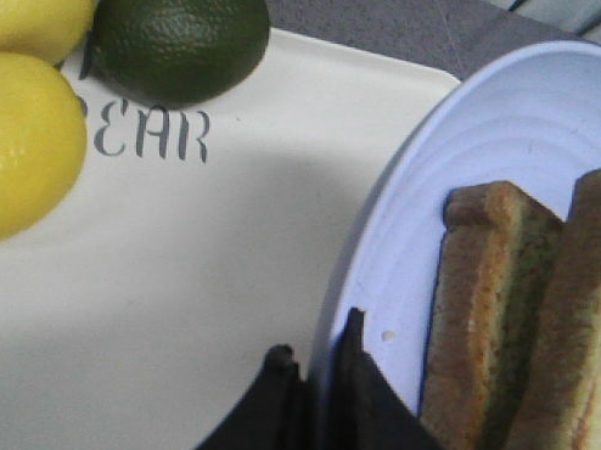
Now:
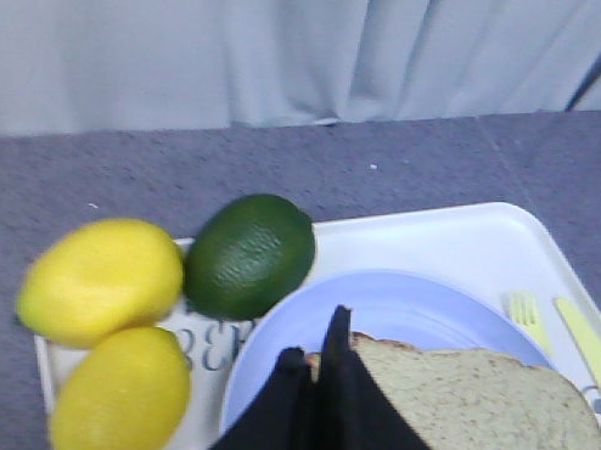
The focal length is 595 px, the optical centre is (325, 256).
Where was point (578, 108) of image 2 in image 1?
[520, 13]
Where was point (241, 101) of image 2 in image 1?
out of view
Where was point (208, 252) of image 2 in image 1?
out of view
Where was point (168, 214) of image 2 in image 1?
out of view
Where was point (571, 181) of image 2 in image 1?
hidden
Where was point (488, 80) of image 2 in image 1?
out of view
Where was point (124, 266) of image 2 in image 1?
out of view
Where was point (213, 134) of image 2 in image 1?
out of view
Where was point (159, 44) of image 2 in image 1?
out of view
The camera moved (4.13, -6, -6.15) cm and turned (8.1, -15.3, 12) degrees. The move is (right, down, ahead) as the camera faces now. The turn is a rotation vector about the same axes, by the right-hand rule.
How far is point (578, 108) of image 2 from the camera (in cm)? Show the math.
Same point in image 1: (520, 13)
Lens distortion: small
With the camera's turn undone = (520, 13) rotated by (-8.1, 15.3, -12) degrees = (646, 30)
Parallax in y = 30 − 108 = -78 px
Pixels from centre = 30 − 256 = -226 px
Depth = (focal length × move down − pixels from centre × move ahead) ÷ parallax = (595 × (-6) − (-226) × (-6.15)) ÷ (-78) = (-3570 − 1389.9) ÷ (-78) = -4959.9 ÷ (-78) = 63.6 cm
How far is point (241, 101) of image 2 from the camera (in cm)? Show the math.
Same point in image 1: out of view, so can't triangulate
Depth by eye ≈ 45.5 cm
